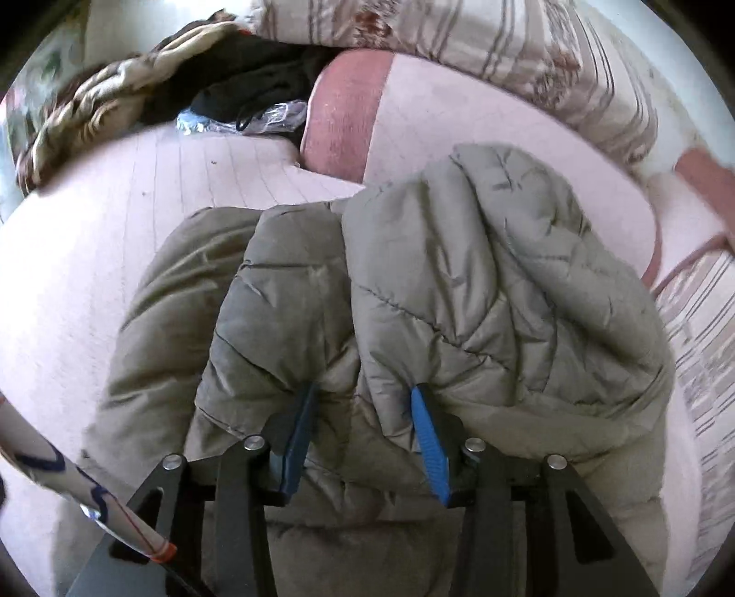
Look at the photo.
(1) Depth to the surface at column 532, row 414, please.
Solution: 0.104m.
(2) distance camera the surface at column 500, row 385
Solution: 0.104m.
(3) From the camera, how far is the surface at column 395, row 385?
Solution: 0.106m.
